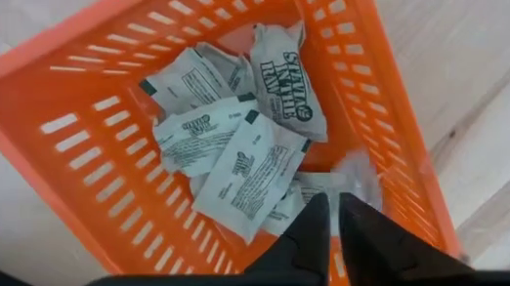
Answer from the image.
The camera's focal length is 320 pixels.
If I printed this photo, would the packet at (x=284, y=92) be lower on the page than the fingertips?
No.
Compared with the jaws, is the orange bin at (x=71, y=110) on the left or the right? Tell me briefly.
left
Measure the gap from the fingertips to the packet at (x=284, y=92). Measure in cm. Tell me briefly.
Roughly 5.3 cm.
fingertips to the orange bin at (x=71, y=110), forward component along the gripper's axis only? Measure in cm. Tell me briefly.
Approximately 1.3 cm.
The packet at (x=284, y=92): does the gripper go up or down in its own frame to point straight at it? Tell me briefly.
Go up.
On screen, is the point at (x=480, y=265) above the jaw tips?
No.
